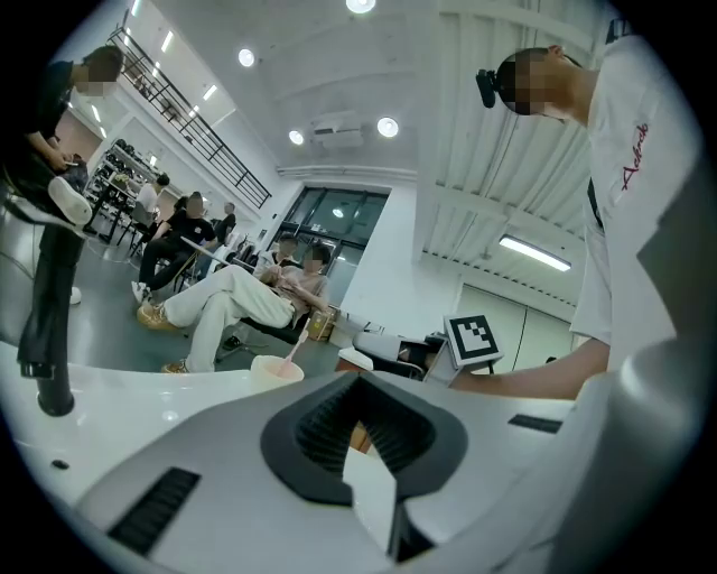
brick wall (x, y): brick wall not found
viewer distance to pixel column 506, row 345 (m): 2.8
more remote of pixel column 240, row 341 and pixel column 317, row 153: pixel column 317, row 153
